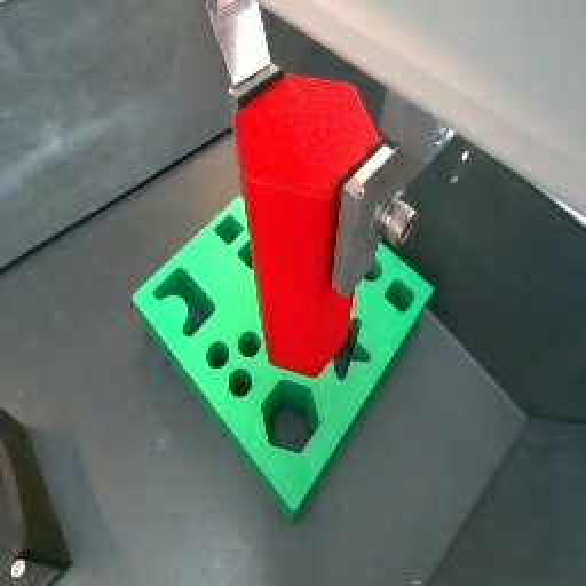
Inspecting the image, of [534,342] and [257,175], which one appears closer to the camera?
[257,175]

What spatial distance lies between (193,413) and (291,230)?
0.949 feet

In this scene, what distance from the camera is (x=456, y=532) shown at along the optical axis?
33.1 centimetres

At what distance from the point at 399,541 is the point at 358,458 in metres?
0.07

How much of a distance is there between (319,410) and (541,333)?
0.23 m

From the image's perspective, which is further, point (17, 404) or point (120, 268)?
point (120, 268)

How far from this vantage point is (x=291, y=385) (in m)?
0.34

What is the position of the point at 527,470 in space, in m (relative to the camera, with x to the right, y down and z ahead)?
(0.230, 0.127, 0.337)

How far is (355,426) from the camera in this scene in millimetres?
372

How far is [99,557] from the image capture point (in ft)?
1.03

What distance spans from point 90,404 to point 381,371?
30.0cm

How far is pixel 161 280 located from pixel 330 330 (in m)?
0.26

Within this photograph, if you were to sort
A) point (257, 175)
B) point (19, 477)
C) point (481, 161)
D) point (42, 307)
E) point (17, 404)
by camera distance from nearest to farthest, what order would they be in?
point (257, 175) < point (19, 477) < point (481, 161) < point (17, 404) < point (42, 307)

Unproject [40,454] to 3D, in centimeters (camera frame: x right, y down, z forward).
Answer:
(-24.4, 12.0, 35.0)

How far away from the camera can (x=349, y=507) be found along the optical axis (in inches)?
13.30

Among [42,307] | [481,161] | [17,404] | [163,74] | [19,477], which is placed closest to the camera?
[19,477]

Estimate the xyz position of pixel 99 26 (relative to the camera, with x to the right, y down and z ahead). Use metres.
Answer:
(-0.251, -0.269, 0.476)

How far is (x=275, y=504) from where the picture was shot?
0.34 metres

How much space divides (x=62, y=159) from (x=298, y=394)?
0.38 metres

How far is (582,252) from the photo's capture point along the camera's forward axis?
0.30 m

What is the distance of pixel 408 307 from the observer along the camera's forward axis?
0.40m

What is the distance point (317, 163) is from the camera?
116mm
